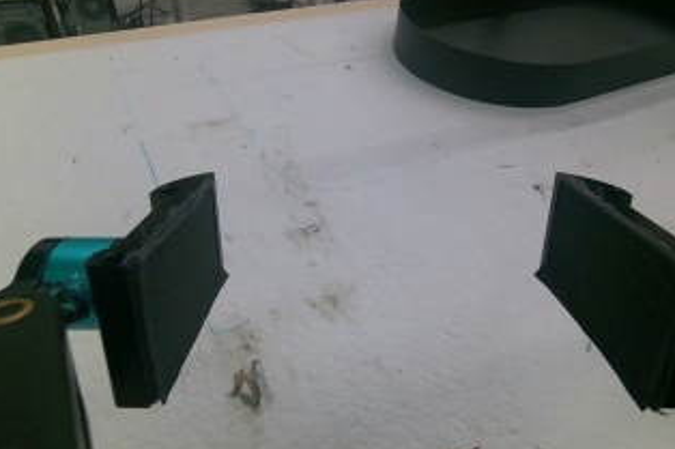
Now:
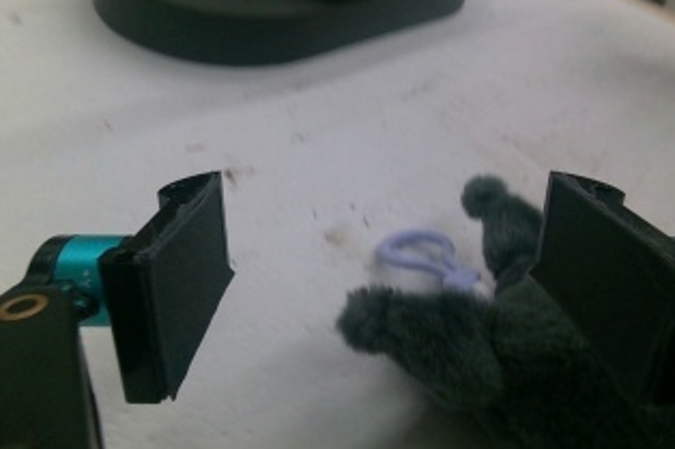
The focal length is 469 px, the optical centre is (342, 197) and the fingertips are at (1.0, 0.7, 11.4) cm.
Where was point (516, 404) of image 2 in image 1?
out of view
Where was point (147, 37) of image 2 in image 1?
[444, 81]
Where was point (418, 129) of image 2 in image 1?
out of view
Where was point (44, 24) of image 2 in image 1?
[367, 71]
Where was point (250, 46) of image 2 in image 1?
[533, 89]
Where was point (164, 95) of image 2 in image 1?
[467, 126]
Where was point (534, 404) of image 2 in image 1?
out of view
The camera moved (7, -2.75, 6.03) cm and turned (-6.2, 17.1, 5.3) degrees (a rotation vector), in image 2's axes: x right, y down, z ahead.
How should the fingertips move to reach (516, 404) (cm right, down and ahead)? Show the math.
Match in image 1: out of view, so can't triangulate
Depth by eye ~ 12.5 cm
Right of the camera = (x - centre x) * depth / focal length = (516 - 342) * 12.5 / 469 = 4.6 cm
Down from the camera = (y - centre y) * depth / focal length = (404 - 197) * 12.5 / 469 = 5.5 cm
Offset = (right, down, depth) - fingertips = (4.6, 5.5, 12.5) - (1.0, 0.7, 11.4) = (3.6, 4.8, 1.1) cm
Between the fingers? no
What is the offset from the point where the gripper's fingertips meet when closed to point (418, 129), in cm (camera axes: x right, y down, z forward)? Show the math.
Match in image 1: out of view, so can't triangulate
Depth by eye ~ 24.2 cm
Right of the camera = (x - centre x) * depth / focal length = (418 - 342) * 24.2 / 469 = 3.9 cm
Down from the camera = (y - centre y) * depth / focal length = (129 - 197) * 24.2 / 469 = -3.5 cm
Offset = (right, down, depth) - fingertips = (3.9, -3.5, 24.2) - (1.0, 0.7, 11.4) = (2.9, -4.2, 12.8) cm
Between the fingers? no
